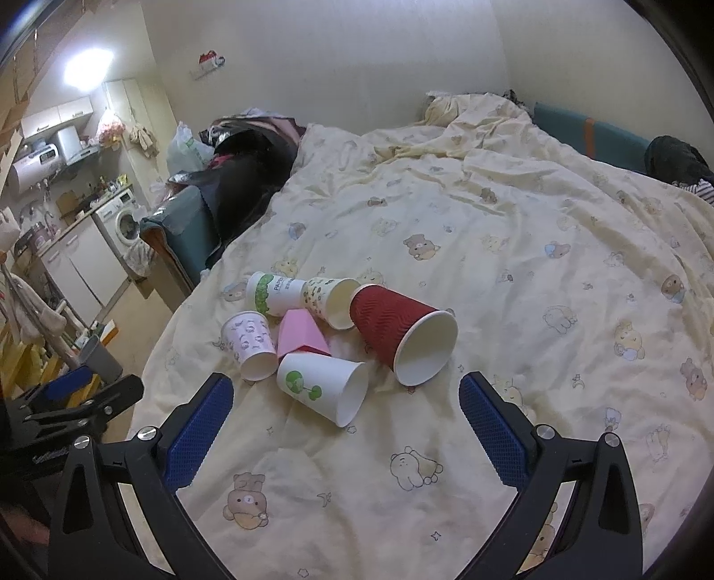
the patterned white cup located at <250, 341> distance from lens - 31.7cm.
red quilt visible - No.
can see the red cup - Yes.
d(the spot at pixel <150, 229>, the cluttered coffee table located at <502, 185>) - Not in this picture.
